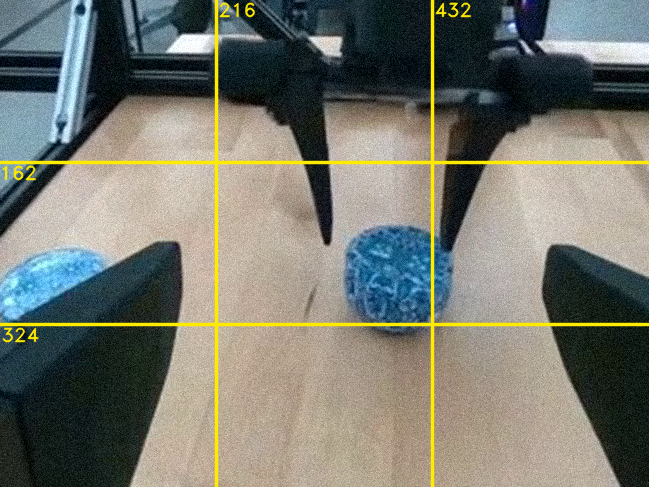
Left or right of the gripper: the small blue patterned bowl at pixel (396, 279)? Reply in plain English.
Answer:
In the photo, the small blue patterned bowl at pixel (396, 279) is found to the right of the gripper.
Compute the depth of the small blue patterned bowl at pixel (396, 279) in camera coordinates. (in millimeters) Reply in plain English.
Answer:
The range from the camera to the small blue patterned bowl at pixel (396, 279) is 342 millimeters.
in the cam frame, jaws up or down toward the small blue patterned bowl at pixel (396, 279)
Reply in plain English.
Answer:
In this camera frame, the fingers aim at the small blue patterned bowl at pixel (396, 279) once they move down.
